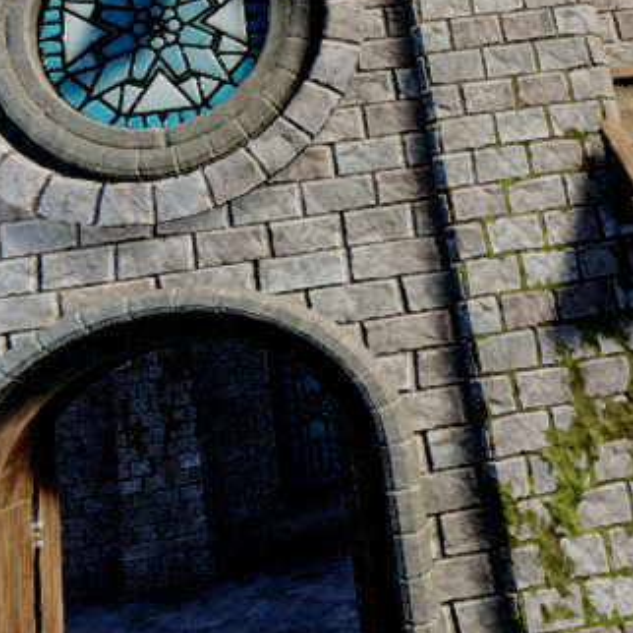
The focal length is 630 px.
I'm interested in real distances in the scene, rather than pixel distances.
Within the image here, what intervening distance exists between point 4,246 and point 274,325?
55.7 inches

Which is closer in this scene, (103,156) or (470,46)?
(470,46)

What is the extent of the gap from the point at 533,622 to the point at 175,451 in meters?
6.31

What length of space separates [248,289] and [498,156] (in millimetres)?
1424

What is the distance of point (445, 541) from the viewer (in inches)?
123

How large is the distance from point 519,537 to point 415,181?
1.75 m

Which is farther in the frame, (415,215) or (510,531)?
(415,215)

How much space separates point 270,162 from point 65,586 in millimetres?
7552

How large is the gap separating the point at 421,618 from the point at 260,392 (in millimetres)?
5791

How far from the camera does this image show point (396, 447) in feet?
9.95

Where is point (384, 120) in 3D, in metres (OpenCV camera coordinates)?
(0.36, -1.04, 3.22)

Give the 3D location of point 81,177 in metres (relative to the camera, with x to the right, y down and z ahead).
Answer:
(-1.25, -0.77, 3.55)

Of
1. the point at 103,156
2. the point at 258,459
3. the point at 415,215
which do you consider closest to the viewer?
the point at 415,215

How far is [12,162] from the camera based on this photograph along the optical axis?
3.37 m

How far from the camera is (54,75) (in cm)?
367

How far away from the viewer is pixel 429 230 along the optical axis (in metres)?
3.18

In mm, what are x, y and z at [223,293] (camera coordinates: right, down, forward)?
(-431, -130, 3165)

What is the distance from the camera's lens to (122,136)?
138 inches

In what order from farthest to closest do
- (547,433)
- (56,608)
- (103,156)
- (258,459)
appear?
(258,459) > (56,608) > (103,156) > (547,433)

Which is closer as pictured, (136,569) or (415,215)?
(415,215)

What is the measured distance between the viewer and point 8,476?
3.53 meters

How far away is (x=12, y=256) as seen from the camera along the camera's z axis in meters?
3.39

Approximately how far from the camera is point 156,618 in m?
7.91
